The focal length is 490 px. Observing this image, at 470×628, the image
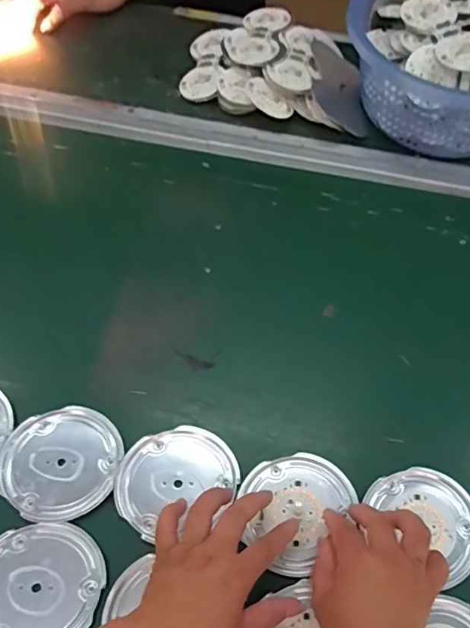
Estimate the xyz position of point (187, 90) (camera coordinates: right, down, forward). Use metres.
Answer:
(-0.055, -0.272, 0.731)

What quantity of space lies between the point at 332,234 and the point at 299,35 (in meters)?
0.303

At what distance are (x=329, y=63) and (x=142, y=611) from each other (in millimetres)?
676

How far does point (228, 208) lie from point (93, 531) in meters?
0.388

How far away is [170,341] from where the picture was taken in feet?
1.686

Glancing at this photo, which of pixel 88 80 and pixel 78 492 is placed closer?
pixel 78 492

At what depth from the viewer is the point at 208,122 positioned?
0.703m

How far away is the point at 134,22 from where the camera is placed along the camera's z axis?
825 mm

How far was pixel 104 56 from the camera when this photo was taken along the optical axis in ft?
2.541

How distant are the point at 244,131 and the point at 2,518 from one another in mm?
532

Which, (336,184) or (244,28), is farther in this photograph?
(244,28)

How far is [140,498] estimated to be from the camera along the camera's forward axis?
0.412m

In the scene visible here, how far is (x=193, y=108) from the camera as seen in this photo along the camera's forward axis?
71.8cm

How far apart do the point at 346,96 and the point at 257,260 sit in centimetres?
28.0

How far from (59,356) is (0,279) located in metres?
0.130

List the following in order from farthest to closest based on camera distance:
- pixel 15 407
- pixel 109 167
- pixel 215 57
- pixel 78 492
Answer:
pixel 215 57
pixel 109 167
pixel 15 407
pixel 78 492

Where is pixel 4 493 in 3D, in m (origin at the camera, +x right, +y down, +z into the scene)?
(-0.198, 0.158, 0.418)

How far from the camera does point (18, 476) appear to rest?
425mm

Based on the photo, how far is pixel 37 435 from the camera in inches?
17.63

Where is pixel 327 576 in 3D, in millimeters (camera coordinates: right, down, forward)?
(66, 189, 312)

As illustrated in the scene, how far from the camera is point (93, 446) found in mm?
440

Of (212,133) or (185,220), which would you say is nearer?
(185,220)

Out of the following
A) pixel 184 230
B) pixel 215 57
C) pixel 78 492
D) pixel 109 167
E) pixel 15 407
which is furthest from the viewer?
pixel 215 57
